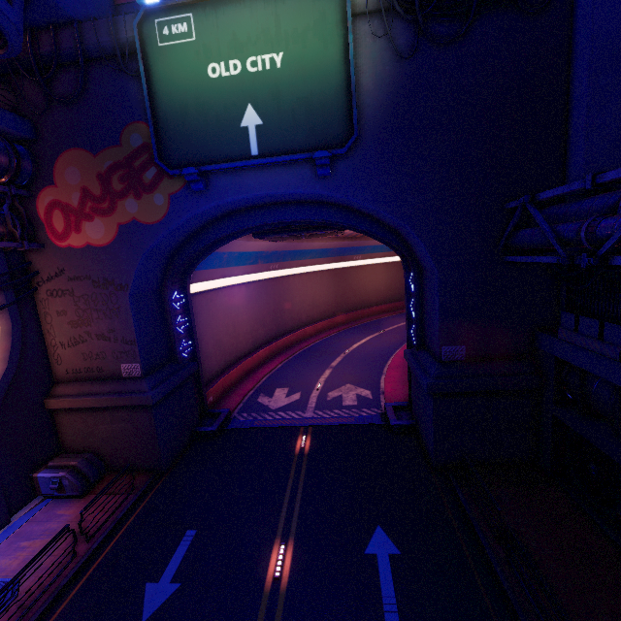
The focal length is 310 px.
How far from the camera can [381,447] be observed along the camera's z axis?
50.1ft

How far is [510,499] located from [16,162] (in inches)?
900

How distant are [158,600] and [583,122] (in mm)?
20113

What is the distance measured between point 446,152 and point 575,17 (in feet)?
18.3

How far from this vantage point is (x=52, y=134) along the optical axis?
42.1ft

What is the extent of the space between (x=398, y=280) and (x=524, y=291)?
37607mm

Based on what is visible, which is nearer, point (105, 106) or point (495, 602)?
point (495, 602)

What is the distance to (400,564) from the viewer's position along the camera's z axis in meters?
9.53

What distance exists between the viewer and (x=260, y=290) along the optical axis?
30109mm

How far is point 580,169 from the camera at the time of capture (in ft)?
34.9

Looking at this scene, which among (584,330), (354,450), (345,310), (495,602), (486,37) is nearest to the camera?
(495,602)

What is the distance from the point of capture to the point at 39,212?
13461 mm

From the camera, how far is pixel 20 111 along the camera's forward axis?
12773mm

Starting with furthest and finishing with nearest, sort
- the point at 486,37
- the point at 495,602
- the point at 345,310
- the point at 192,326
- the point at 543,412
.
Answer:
the point at 345,310 > the point at 192,326 > the point at 543,412 > the point at 486,37 > the point at 495,602

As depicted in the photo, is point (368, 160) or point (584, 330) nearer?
point (584, 330)

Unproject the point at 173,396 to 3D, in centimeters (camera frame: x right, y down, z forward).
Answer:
(-701, 439, 1586)

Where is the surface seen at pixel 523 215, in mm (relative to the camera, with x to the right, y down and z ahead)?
(8044, -3573, 11727)

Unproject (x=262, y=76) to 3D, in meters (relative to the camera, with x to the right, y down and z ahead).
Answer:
(-1.72, -8.40, 11.13)

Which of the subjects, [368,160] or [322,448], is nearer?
[368,160]

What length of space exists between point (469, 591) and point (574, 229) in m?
10.3

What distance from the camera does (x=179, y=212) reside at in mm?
12898

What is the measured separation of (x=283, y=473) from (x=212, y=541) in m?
3.95

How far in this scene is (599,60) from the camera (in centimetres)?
981
